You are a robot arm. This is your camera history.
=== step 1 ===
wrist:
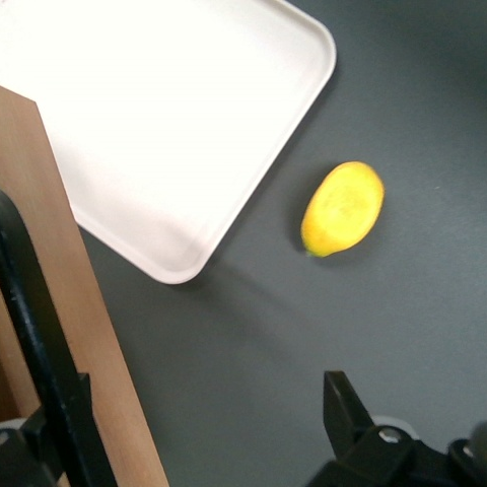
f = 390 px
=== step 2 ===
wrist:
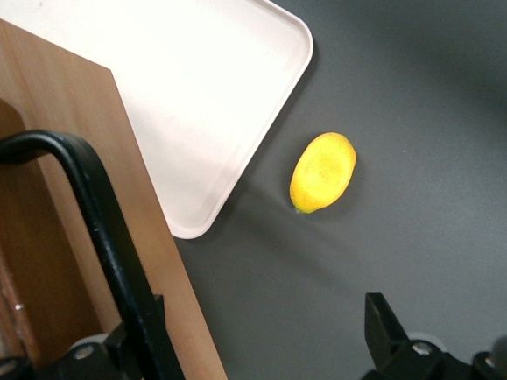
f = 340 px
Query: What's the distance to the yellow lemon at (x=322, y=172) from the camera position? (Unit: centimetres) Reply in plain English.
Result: Maybe 32.0 cm.
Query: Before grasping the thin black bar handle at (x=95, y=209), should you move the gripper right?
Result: No
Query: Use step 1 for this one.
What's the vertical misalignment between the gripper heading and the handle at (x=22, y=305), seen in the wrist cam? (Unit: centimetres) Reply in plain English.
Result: Target offset 4.2 cm up.
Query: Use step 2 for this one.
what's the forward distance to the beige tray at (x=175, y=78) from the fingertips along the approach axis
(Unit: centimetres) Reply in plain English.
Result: Close to 23.5 cm.
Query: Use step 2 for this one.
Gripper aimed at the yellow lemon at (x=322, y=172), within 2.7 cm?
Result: No
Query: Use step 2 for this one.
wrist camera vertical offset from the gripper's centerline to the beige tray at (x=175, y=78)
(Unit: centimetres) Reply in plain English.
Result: It's 14.0 cm up.
